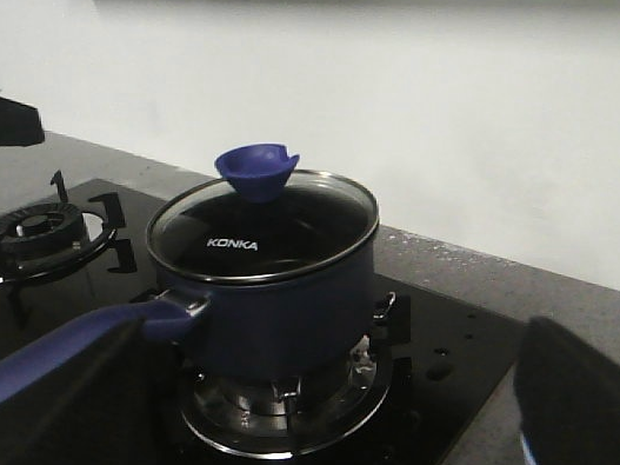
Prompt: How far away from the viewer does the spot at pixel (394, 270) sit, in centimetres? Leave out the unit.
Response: 63.2

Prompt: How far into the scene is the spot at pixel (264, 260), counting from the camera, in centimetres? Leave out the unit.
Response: 38.0

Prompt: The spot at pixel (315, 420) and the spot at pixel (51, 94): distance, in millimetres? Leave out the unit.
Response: 978

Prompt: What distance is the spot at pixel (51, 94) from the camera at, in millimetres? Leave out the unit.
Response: 1158

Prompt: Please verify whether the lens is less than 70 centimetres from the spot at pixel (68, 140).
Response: no

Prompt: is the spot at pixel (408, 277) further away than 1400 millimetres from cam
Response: no

